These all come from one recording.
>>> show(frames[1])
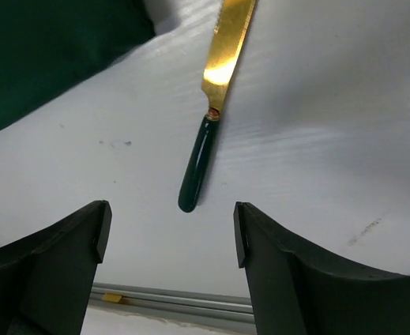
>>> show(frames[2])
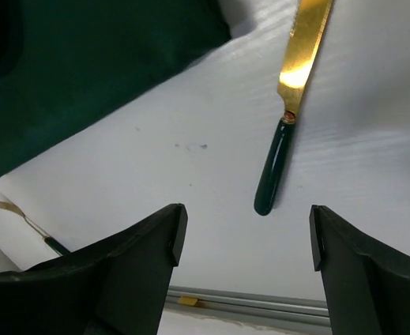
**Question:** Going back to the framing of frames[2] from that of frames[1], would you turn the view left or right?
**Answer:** Left.

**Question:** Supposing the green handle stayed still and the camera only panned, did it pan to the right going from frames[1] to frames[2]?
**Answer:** No.

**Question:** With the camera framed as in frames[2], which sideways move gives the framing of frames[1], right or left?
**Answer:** Right.

